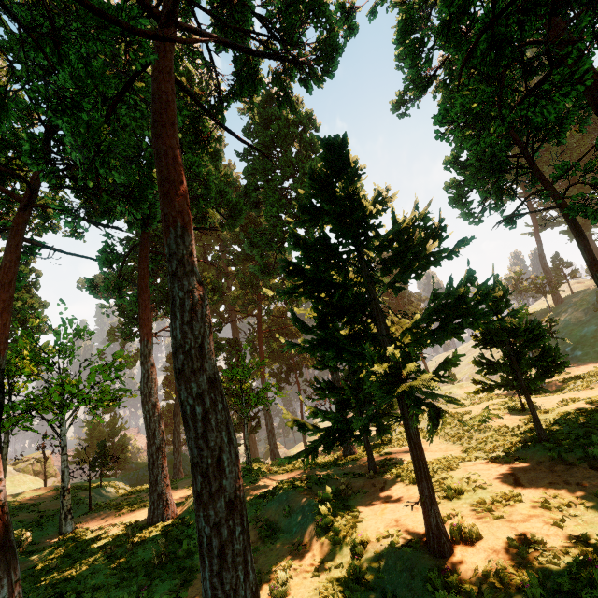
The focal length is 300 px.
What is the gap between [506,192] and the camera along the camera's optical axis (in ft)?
68.1

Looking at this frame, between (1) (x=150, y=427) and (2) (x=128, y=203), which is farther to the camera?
(1) (x=150, y=427)

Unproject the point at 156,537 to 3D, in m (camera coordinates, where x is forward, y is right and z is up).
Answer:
(13.00, -6.20, -10.38)

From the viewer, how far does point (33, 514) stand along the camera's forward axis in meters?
19.1

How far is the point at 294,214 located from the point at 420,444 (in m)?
15.5

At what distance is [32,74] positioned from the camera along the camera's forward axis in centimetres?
1538

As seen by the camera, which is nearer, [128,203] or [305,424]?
[305,424]

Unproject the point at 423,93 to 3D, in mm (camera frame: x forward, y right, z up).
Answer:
(17094, 7131, 11725)

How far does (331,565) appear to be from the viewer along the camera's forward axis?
27.0 feet

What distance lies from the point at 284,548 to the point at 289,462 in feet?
17.3

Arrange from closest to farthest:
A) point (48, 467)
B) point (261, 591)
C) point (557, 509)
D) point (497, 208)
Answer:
point (557, 509) < point (261, 591) < point (497, 208) < point (48, 467)

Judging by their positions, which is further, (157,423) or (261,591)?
(157,423)

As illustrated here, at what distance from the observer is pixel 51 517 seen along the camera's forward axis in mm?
18438

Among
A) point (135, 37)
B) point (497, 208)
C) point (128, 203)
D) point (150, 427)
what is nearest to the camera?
point (135, 37)

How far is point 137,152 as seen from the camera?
1079 cm

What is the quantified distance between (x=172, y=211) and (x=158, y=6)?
36.2 feet

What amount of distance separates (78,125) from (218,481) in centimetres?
983

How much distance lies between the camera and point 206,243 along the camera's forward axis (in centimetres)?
5525

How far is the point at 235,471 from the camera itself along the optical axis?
5.52 metres

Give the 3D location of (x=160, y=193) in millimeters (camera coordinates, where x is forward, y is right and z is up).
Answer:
(7367, -3419, 2590)

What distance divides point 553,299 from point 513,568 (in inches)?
2734

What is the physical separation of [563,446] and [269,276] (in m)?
18.0

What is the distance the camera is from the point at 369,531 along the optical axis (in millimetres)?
8914
